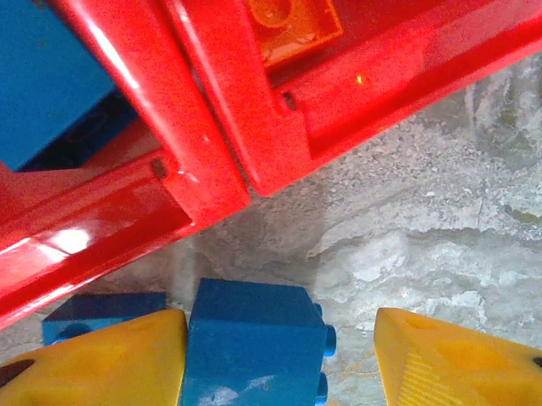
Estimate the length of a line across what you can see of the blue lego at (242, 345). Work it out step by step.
Physical size: about 4.3 cm
Edges: (188, 341), (331, 354)
Size in the image = sqrt((331 - 188)^2 + (354 - 341)^2) = 144 px
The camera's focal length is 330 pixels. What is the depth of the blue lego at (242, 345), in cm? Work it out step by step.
Depth = focal length * physical size / size in the image = 330 * 4.3 / 144 = 9.9 cm
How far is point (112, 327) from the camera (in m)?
0.08
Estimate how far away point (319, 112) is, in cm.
7.3
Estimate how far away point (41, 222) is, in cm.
6.7
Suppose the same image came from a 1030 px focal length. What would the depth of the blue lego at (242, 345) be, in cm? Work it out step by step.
Depth = focal length * physical size / size in the image = 1030 * 4.3 / 144 = 30.8 cm
